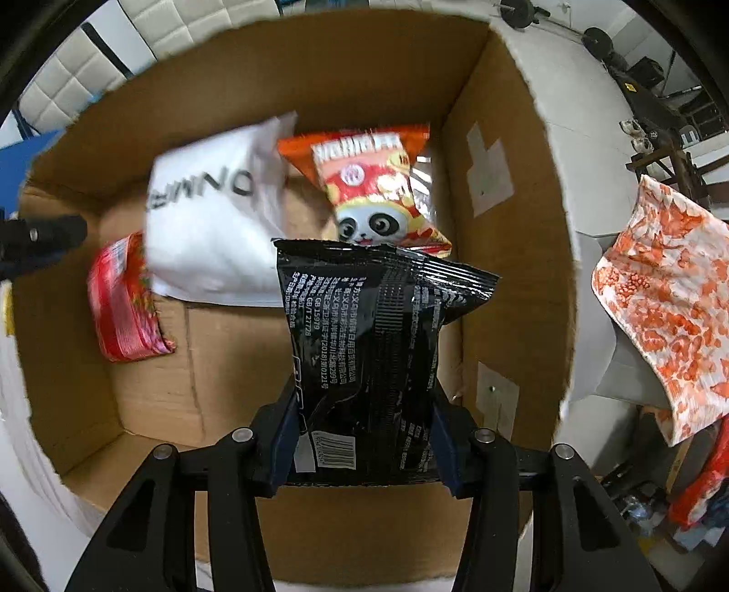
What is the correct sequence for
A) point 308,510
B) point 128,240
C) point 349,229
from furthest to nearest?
1. point 308,510
2. point 128,240
3. point 349,229

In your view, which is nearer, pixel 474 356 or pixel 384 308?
pixel 384 308

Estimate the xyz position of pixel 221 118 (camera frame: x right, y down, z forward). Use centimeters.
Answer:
(-8.8, -11.7, 12.6)

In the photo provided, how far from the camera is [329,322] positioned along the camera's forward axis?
0.293ft

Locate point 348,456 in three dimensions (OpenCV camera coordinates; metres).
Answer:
(-0.006, 0.058, 0.099)

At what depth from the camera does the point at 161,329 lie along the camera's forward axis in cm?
18.0

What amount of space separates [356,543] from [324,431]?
0.198m

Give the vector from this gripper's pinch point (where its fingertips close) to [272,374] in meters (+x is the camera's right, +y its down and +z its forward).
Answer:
(-0.064, 0.009, 0.055)

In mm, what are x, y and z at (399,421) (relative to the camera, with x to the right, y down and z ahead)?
(13, 41, 97)

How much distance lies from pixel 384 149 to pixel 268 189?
67 mm

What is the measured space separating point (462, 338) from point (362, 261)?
0.110m

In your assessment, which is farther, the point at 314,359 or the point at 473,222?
the point at 473,222

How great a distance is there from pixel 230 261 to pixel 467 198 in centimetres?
13.3

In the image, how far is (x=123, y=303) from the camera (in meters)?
0.148

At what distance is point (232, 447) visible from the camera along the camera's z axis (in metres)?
0.069

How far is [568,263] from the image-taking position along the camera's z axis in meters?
0.075

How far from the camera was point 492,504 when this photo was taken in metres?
0.049

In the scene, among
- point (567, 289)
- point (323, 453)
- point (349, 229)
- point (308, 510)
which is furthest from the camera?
point (308, 510)

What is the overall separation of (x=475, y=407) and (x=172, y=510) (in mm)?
160

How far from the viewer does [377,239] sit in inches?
5.19

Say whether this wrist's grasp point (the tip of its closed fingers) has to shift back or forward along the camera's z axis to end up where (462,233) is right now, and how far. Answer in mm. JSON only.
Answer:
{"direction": "forward", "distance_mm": 29}

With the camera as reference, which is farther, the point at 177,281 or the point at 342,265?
the point at 177,281

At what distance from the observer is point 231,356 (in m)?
0.183

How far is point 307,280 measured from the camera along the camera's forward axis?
8.6 centimetres

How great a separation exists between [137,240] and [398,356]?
20.6 centimetres

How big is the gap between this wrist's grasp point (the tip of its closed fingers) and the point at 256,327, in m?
0.095

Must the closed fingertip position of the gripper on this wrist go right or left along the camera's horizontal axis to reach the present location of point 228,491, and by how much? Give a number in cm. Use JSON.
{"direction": "left", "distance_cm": 3.4}
